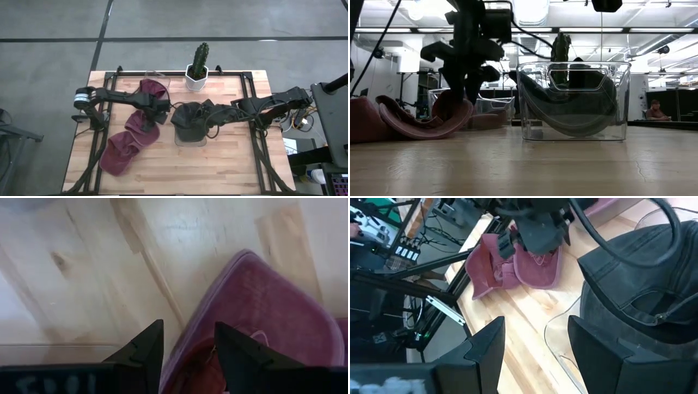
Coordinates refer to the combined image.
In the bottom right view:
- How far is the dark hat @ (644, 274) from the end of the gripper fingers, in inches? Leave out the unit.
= 7.6
